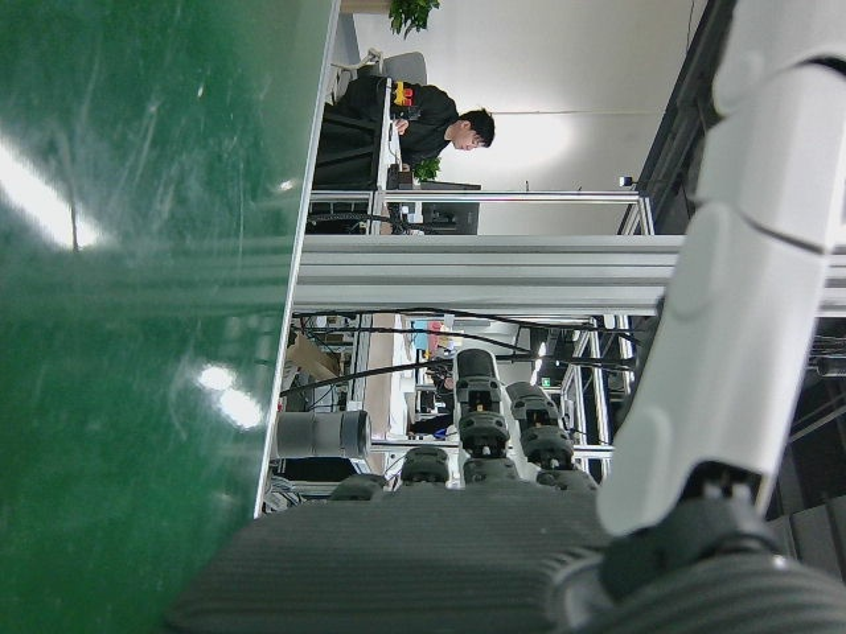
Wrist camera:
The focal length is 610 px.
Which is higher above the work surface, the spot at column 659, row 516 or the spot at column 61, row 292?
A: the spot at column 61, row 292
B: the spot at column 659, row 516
B: the spot at column 659, row 516
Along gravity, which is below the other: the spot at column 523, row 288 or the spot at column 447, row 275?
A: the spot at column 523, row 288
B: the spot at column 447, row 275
B: the spot at column 447, row 275
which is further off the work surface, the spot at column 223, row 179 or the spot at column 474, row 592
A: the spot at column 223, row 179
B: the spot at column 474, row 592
B: the spot at column 474, row 592
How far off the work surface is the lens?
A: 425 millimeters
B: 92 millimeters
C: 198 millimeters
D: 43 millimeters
B: 92 millimeters
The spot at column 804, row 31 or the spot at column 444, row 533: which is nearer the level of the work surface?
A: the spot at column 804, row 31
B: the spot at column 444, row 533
B: the spot at column 444, row 533
